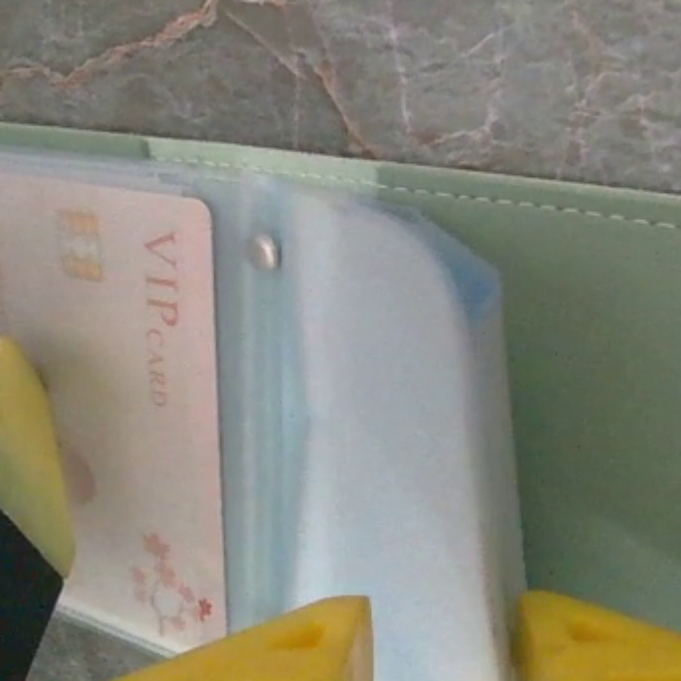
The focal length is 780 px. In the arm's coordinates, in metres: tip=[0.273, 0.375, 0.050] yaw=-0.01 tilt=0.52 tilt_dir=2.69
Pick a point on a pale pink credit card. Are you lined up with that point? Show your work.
Pale pink credit card: pixel (90, 270)
Where the gripper would land: (478, 581)
Error right in the picture ≈ -0.078 m
Error up in the picture ≈ 0.035 m
Picture right, in the arm's axes = (cos(yaw), sin(yaw)) = (cos(-0.01), sin(-0.01)) = (1.000, -0.010)
Picture up, in the arm's axes = (-sin(yaw), cos(yaw)) = (0.010, 1.000)
Move = error right × picture right + error up × picture up = -0.078 × (1.000, -0.010) + 0.035 × (0.010, 1.000) = (-0.078, 0.036) m
Target = tip + move = (0.273, 0.375) + (-0.078, 0.036) = (0.195, 0.411) m
Length of the move = √((-0.078)² + 0.036²) = 0.086 m
Lined up (within 0.02 m)? 0.086 ≥ 0.02, so no
